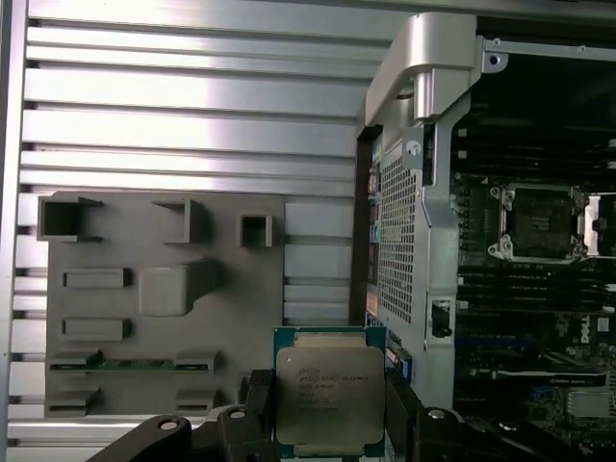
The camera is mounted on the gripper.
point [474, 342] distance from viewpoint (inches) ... 14
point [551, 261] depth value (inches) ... 14
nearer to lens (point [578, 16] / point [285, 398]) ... point [285, 398]
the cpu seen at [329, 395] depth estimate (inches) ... 6
